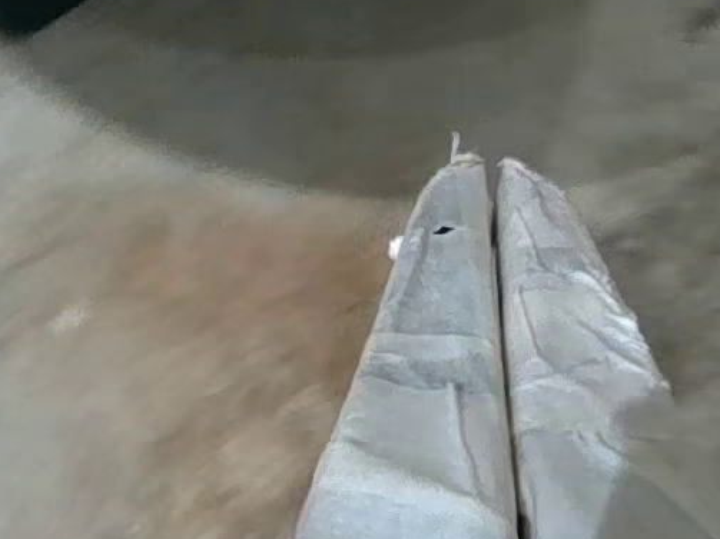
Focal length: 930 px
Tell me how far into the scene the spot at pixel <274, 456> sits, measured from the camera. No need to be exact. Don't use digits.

Six hundred eighty-four millimetres

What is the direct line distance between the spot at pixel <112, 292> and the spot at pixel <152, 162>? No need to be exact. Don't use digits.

One hundred sixteen millimetres

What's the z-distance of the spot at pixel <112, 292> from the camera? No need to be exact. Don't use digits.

Seven hundred thirty-seven millimetres

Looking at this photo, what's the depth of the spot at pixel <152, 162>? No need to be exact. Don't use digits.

Seven hundred seventy-four millimetres

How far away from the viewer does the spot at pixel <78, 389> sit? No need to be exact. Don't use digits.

Seven hundred eleven millimetres

